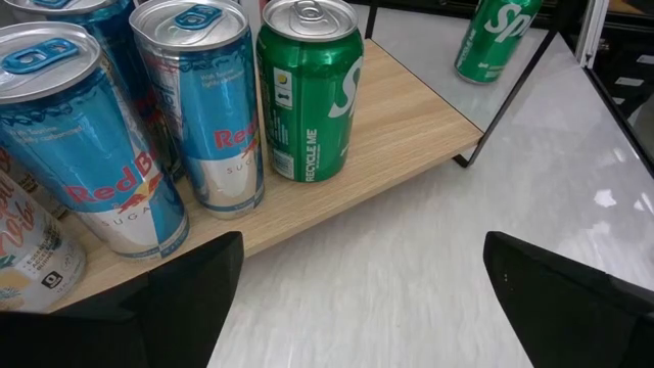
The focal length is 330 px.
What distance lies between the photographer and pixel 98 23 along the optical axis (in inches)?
5.99

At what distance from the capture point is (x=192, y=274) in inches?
3.00

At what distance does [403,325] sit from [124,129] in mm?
222

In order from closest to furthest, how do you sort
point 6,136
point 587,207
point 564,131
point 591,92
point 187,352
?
point 187,352 → point 6,136 → point 587,207 → point 564,131 → point 591,92

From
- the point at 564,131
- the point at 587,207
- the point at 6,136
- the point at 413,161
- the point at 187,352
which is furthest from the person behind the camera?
the point at 564,131

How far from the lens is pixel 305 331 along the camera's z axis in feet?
0.79

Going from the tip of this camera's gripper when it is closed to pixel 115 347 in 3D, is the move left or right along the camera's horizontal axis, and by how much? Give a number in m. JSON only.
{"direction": "left", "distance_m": 0.046}

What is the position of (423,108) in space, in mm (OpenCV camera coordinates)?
(95, -79, 334)

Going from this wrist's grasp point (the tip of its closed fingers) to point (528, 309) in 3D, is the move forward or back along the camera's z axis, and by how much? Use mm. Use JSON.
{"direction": "back", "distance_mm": 26}

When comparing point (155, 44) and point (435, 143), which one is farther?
point (435, 143)

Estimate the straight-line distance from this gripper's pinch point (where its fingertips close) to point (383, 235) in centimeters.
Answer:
19.2

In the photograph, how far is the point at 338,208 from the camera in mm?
258

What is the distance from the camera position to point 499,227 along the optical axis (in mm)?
310

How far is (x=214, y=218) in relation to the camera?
240 mm

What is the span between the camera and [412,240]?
294 mm

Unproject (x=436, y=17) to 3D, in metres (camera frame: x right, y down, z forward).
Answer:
(0.183, -0.290, 0.563)

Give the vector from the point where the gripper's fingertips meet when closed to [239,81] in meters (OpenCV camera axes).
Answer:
(-0.055, -0.072, 0.055)

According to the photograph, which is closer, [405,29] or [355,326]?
[355,326]

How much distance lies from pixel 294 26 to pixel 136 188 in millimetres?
120

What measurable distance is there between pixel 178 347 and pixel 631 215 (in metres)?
0.43

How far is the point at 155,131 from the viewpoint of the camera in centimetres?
19.8

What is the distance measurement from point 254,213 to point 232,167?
56 mm

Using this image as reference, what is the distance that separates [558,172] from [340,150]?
0.27 meters

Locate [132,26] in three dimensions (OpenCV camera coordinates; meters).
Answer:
(-0.087, -0.071, 0.144)

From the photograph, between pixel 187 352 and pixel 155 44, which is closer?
pixel 187 352

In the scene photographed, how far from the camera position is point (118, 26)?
15.7 centimetres

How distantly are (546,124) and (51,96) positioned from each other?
475 mm
